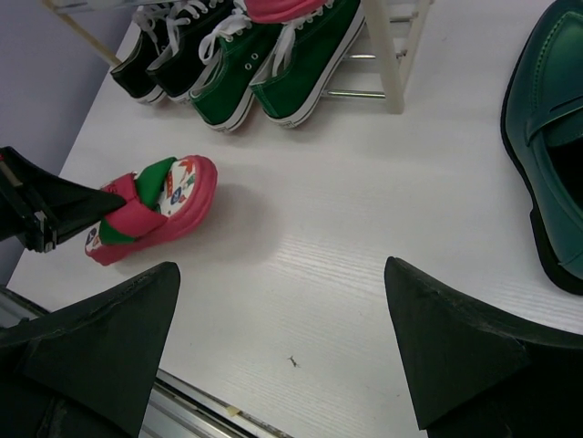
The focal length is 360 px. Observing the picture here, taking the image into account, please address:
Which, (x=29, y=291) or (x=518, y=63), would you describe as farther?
(x=29, y=291)

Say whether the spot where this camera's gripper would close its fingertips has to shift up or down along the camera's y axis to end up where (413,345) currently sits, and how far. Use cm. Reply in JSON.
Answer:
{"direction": "down", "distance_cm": 2.1}

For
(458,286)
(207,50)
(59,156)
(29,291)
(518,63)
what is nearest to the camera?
(458,286)

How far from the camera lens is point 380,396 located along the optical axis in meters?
0.36

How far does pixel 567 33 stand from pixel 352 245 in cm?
29.5

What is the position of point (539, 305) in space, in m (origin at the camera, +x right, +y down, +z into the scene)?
(0.228, 0.077, 0.329)

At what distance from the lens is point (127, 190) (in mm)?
420

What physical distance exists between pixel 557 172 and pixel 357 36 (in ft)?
1.09

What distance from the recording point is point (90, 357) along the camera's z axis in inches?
3.33

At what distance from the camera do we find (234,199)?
50.5cm

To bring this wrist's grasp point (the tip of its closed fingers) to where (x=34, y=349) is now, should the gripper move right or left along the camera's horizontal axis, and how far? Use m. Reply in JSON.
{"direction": "left", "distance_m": 0.043}

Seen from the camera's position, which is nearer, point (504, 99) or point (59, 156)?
point (504, 99)

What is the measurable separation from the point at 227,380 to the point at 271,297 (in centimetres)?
10.9

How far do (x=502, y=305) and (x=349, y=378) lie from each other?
0.17 metres

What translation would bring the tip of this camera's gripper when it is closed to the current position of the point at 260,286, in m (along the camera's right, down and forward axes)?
(-0.036, 0.061, 0.298)

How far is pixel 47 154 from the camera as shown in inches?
27.80

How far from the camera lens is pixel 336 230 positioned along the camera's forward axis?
1.415 feet

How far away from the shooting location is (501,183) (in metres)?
0.38

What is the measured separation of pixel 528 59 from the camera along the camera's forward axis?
367 mm

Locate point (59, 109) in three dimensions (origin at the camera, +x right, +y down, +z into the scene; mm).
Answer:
(-464, -221, 707)

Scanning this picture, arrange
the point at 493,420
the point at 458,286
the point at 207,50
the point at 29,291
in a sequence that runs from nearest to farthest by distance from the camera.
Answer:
the point at 493,420 < the point at 458,286 < the point at 207,50 < the point at 29,291

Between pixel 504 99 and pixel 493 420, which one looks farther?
pixel 504 99

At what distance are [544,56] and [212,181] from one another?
364mm

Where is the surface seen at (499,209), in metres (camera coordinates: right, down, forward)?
(0.213, -0.012, 0.368)

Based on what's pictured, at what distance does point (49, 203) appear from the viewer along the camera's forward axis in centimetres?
35.9

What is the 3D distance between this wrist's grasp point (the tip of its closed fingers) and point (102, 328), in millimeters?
74

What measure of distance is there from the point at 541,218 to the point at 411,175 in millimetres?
138
